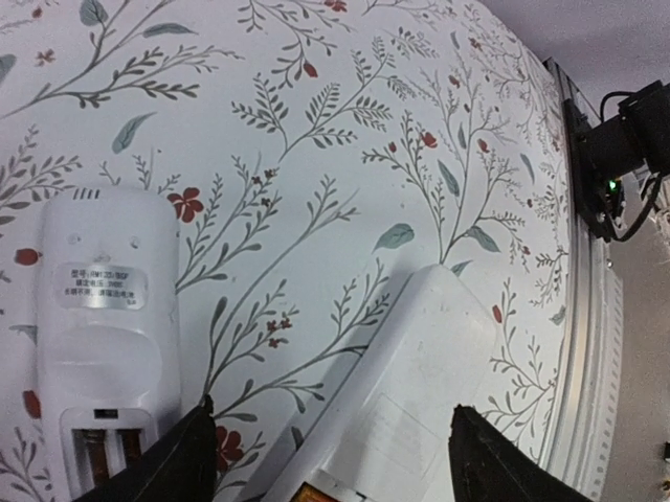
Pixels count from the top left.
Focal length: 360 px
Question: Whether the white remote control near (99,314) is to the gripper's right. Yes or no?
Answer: No

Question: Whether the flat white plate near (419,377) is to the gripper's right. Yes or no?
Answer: Yes

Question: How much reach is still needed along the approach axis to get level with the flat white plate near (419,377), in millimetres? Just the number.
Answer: 31

